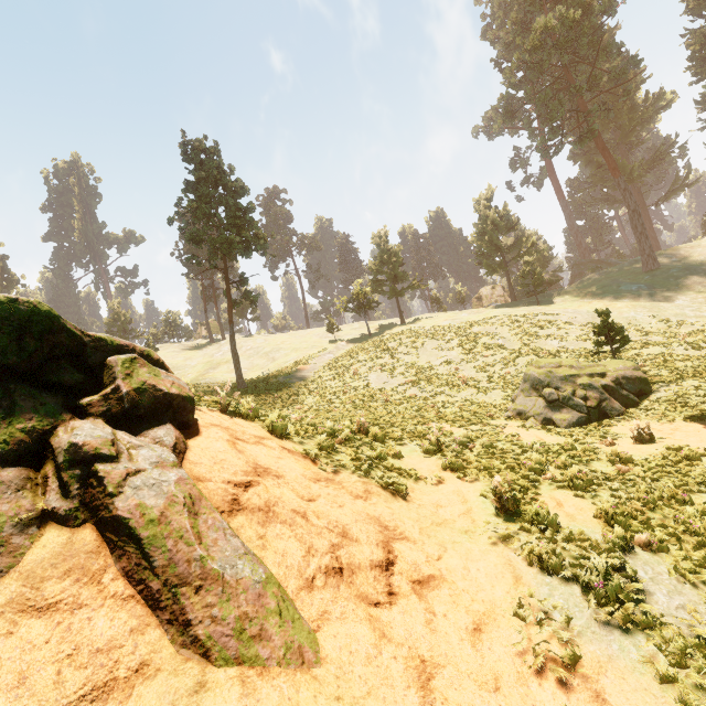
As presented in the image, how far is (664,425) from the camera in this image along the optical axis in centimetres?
1322

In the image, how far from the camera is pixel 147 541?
4.44 m

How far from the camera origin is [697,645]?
492 centimetres

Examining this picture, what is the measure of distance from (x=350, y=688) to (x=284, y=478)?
360cm

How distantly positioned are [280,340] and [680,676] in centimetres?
5003

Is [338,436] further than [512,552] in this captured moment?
Yes

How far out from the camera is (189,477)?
551 centimetres

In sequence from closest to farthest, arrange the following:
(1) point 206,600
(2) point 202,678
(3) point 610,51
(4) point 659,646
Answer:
(2) point 202,678, (1) point 206,600, (4) point 659,646, (3) point 610,51

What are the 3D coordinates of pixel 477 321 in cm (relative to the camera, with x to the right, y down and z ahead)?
(1267, -321, 3603)

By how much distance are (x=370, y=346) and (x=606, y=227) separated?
2554 inches

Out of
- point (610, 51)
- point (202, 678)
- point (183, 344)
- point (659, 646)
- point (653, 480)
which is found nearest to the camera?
point (202, 678)

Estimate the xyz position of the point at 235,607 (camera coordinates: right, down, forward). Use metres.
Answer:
(-1.42, 3.08, 4.27)

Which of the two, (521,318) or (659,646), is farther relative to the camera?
(521,318)

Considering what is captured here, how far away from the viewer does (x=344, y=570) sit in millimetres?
5750

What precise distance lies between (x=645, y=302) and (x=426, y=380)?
974 inches

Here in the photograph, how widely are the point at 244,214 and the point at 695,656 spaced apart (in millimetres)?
36723

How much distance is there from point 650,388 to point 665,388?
29.9 inches

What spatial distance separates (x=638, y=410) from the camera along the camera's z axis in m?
14.7

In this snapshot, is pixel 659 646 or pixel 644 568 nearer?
pixel 659 646

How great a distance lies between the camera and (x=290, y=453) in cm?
825

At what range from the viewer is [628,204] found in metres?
43.0

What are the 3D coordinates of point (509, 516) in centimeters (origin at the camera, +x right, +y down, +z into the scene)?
(351, 369, 795)

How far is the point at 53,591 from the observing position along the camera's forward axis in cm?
404
